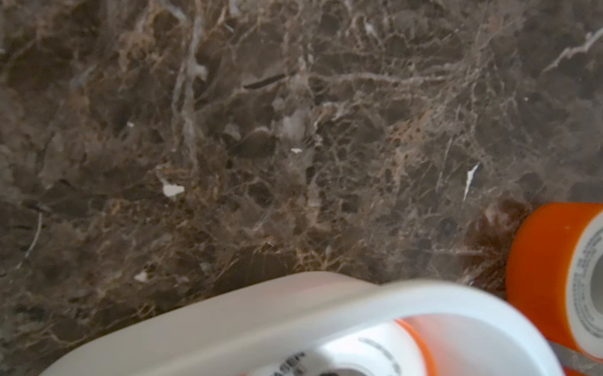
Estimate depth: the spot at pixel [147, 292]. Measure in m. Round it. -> roughly 0.10 m
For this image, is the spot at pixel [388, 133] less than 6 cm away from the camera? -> no
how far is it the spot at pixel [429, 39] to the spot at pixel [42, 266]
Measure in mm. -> roughly 175 mm
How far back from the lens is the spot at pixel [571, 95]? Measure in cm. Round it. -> roughly 18 cm
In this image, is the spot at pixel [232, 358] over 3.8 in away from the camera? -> no
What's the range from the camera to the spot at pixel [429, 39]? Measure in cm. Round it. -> roughly 15 cm
